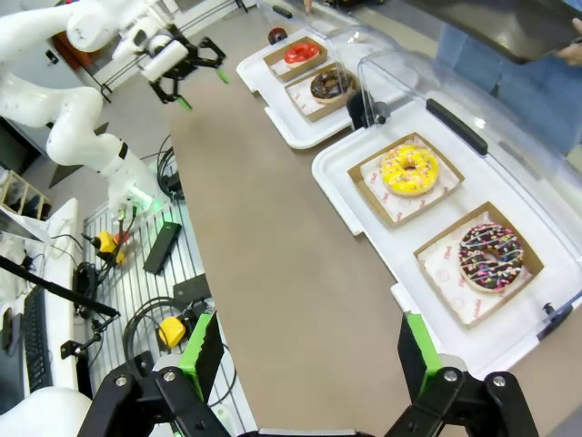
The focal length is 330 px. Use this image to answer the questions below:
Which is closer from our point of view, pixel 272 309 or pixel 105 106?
pixel 272 309

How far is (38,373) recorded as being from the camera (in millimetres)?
722

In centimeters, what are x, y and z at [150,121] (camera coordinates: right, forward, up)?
(-139.4, 285.5, 100.1)

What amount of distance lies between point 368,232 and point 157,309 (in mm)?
545

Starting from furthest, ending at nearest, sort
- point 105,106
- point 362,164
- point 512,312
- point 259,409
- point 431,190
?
point 105,106
point 362,164
point 431,190
point 259,409
point 512,312

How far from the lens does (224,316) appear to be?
51.5 cm

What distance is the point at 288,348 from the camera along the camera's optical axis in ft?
1.489

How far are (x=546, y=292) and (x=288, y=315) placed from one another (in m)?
0.379

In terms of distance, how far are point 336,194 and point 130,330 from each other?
0.611 metres

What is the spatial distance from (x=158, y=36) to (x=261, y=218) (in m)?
0.387

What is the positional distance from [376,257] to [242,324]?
231 millimetres

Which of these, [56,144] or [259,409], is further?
[56,144]

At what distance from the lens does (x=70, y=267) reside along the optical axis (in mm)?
899

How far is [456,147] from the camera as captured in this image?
0.516m

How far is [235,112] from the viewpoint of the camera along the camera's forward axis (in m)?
0.782

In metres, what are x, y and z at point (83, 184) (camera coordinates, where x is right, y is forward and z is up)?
(-2.188, 2.896, 0.427)

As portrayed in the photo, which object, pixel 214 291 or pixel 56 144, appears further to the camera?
pixel 56 144

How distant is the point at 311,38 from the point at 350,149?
42.6 centimetres

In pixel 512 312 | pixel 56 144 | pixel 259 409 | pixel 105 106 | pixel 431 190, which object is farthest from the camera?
pixel 105 106

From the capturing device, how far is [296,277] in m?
0.508

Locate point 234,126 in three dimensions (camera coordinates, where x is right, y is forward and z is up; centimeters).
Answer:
(-14.7, 75.7, 23.8)

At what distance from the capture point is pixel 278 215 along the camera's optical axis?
0.579 metres

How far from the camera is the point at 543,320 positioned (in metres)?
0.333
